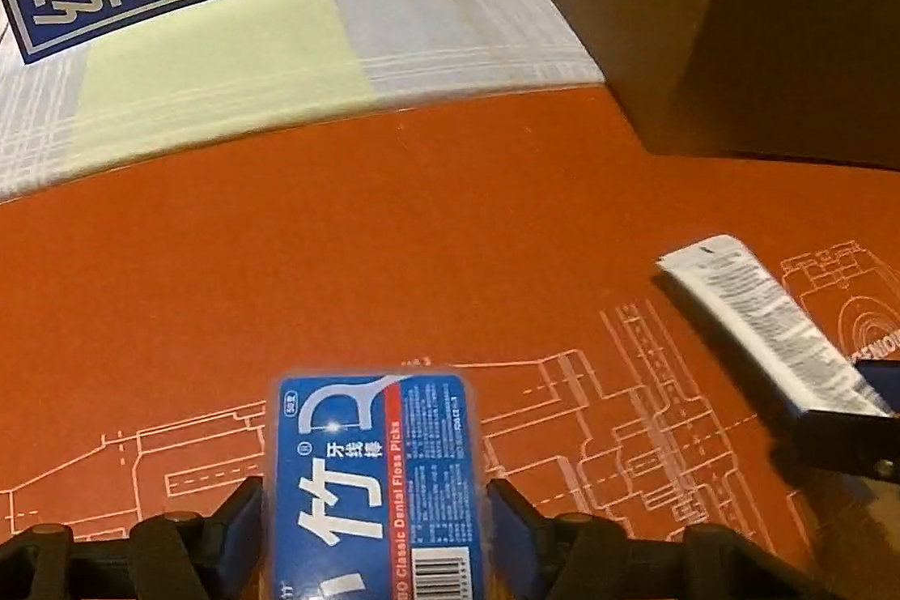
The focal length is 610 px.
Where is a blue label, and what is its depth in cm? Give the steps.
Position in the image: (379, 565)
Opposite edges: (273, 518), (477, 513)
Size in the image = √((477 − 273)² + (518 − 513)²) = 204 px
Actual size ≈ 4.5 cm
Distance from the camera = focal length × actual size ÷ size in the image = 610 × 4.5 ÷ 204 = 13.5 cm
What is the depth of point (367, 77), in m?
0.27
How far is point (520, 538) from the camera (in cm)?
11.3
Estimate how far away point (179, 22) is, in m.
0.30
